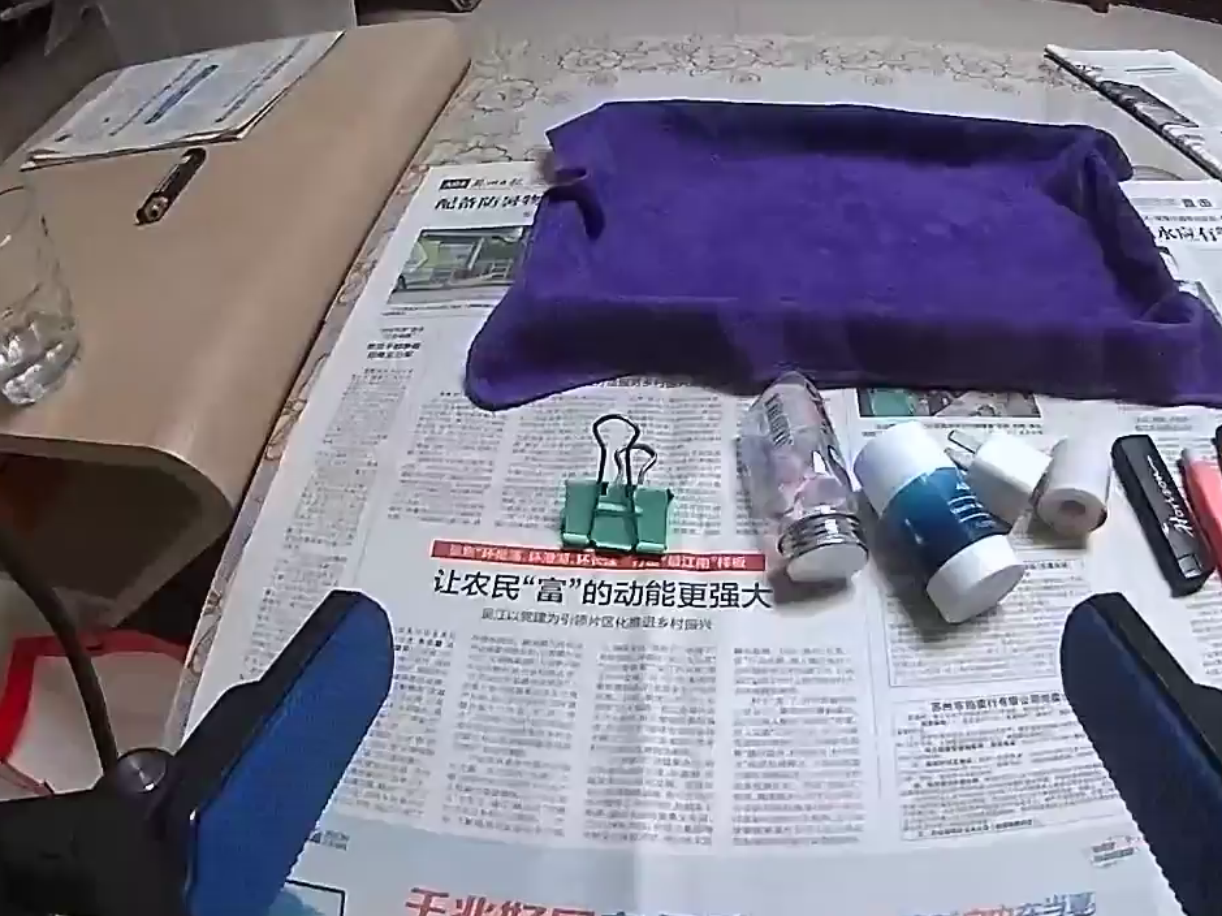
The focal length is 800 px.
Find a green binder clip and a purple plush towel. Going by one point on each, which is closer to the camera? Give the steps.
Green binder clip: pixel (608, 514), depth ~ 30.7 cm
Purple plush towel: pixel (724, 245), depth ~ 44.4 cm
Comparison: 30.7 < 44.4
Closer: green binder clip
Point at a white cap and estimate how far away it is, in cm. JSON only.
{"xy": [984, 567], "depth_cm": 26.5}
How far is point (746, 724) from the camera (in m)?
0.259
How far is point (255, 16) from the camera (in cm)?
124.2
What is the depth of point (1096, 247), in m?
0.450
